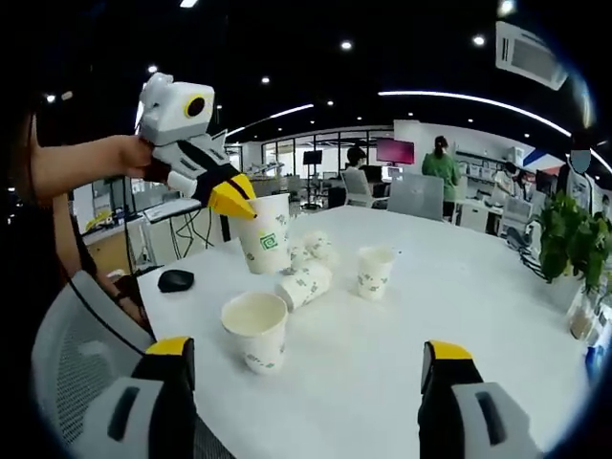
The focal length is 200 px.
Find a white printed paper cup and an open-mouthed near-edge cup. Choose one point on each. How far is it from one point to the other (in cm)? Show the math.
White printed paper cup: at (264, 235), depth ≈ 20.6 cm
Open-mouthed near-edge cup: at (255, 328), depth ≈ 18.6 cm
Offset in the image plane ≈ 9.4 cm
Depth offset = 20.6 − 18.6 = 2.0 cm
Total distance = √(offset in the image plane² + depth offset²) = √(9.4² + 2.0²) = 9.6 cm
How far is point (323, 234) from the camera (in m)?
0.50
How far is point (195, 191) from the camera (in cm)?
16.8
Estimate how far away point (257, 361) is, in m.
0.20
